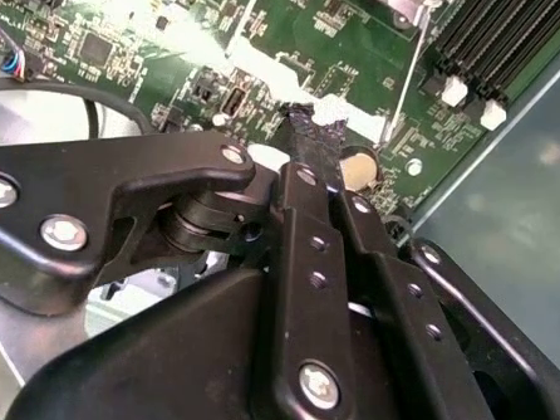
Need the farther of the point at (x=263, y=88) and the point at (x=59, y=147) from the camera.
The farther one is the point at (x=263, y=88).
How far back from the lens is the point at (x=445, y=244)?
The depth is 0.219m.
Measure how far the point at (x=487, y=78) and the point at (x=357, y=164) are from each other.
roughly 0.064m
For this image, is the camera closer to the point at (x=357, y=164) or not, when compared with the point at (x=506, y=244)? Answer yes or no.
no
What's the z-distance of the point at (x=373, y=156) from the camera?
About 0.223m.
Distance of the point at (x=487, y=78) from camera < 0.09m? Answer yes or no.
no
